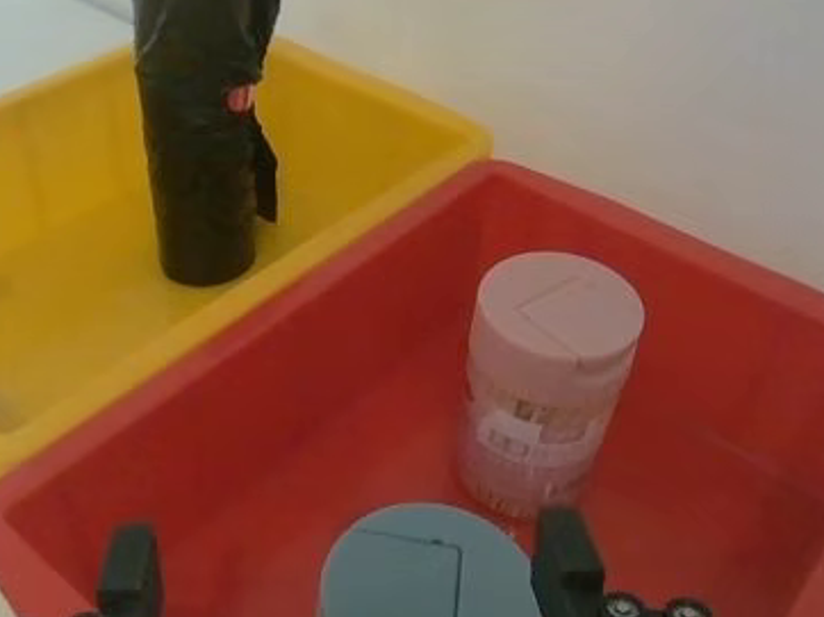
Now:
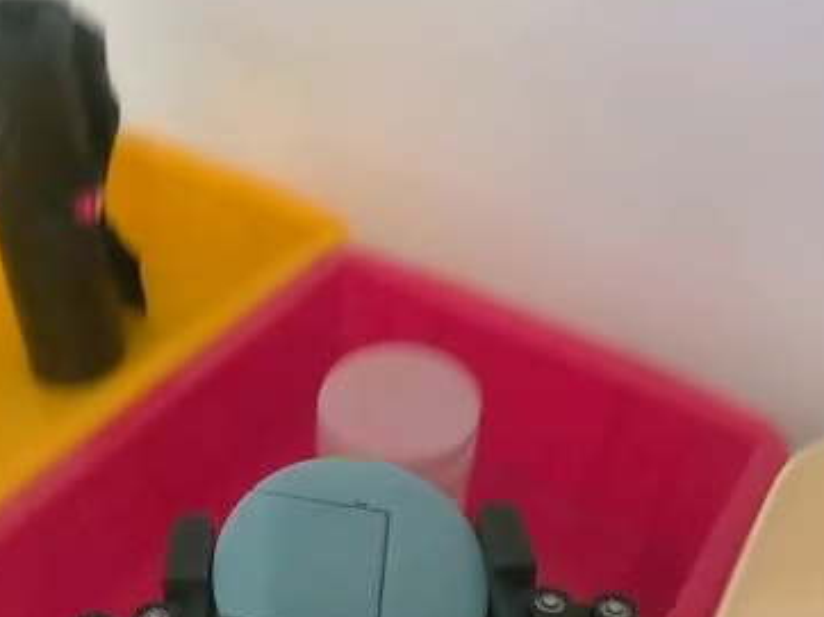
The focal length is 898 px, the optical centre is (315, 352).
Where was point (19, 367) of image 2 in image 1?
[149, 264]
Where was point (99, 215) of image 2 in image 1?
[248, 109]
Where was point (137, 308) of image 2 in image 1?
[269, 216]
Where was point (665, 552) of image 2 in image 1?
[809, 486]
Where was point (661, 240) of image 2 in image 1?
[823, 172]
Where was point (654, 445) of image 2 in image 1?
[812, 371]
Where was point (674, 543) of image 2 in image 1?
[820, 477]
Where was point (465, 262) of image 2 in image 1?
[602, 192]
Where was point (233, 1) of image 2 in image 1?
out of view
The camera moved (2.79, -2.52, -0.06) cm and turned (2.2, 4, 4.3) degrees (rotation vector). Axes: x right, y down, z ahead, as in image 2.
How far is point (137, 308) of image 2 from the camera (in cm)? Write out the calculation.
Match in image 1: (269, 216)
Lens distortion: small
With the camera's turn undone = (269, 216) rotated by (-2.2, -4, -4.3) degrees = (197, 256)
Parallax in x = 197 - 137 = 60 px
Pixels from centre = 197 - 315 = -118 px
Depth = (focal length × move right - pixels from centre × move ahead) / parallax = (898 × 2.79 - (-118) × (-0.06)) / 60 = (2505.42 - 7.08) / 60 = 2498.34 / 60 = 41.6 cm
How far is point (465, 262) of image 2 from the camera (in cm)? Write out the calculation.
Match in image 1: (602, 192)
Lens distortion: small
With the camera's turn undone = (602, 192) rotated by (-2.2, -4, -4.3) degrees = (522, 212)
Parallax in x = 522 - 465 = 57 px
Pixels from centre = 522 - 315 = 207 px
Depth = (focal length × move right - pixels from centre × move ahead) / parallax = (898 × 2.79 - 207 × (-0.06)) / 57 = (2505.42 - (-12.42)) / 57 = 2517.84 / 57 = 44.2 cm
